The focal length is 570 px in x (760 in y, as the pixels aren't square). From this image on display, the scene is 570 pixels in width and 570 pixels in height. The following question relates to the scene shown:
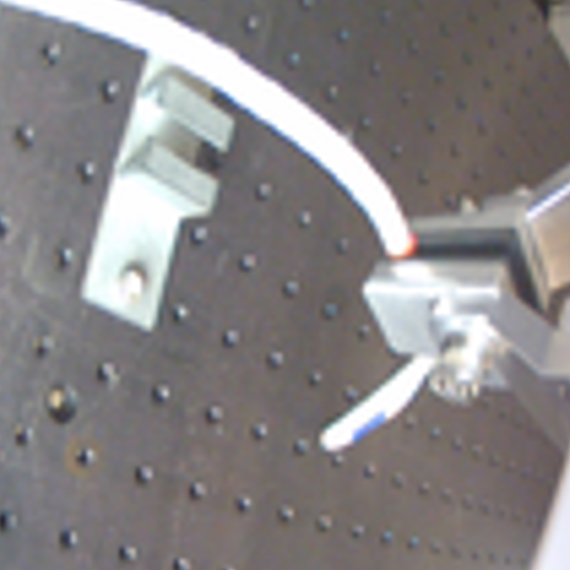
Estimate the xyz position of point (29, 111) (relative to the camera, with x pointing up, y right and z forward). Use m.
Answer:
(0.045, -0.088, 0.180)

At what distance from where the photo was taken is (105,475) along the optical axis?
0.20m

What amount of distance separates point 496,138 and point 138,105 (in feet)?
0.81

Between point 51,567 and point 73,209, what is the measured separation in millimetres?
98

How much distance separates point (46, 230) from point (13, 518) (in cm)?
7.7

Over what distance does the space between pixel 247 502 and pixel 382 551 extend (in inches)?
3.72

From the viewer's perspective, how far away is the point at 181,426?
0.719 feet

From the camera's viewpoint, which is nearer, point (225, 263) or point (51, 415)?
point (51, 415)

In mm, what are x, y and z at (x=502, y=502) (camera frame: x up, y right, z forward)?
(-113, 152, 369)

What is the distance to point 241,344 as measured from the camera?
23.6 centimetres

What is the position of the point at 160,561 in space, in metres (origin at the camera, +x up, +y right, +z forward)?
(-0.083, -0.049, 0.213)

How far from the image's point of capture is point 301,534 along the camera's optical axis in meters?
0.26

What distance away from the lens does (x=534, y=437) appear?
0.39 metres

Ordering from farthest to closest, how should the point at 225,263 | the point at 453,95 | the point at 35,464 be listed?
the point at 453,95 → the point at 225,263 → the point at 35,464

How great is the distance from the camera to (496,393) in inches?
14.05

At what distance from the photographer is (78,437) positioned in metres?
0.19

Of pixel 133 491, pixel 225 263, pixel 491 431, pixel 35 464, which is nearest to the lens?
pixel 35 464

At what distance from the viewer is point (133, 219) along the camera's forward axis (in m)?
0.20

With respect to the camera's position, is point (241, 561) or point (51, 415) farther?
point (241, 561)

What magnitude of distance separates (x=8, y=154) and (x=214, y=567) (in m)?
0.15

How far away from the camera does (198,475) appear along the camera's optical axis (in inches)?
8.80

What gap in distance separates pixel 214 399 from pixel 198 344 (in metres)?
0.02

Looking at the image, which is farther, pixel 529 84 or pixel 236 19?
pixel 529 84
